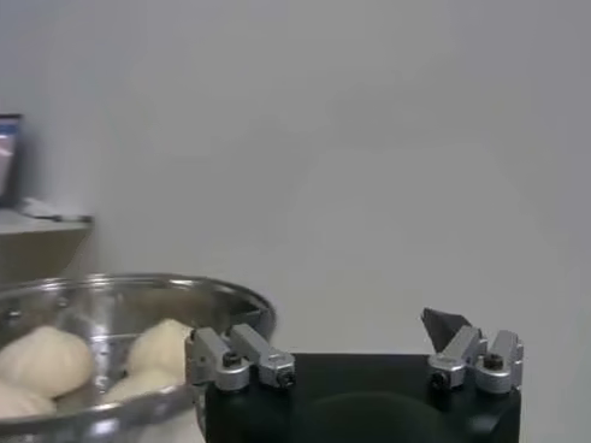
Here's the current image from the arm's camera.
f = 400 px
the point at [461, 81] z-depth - 46 centimeters.
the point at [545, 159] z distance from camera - 40 centimeters.
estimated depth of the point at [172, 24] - 79 centimeters.
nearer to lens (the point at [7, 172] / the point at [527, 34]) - The point at [527, 34].
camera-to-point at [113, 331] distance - 46 centimeters.
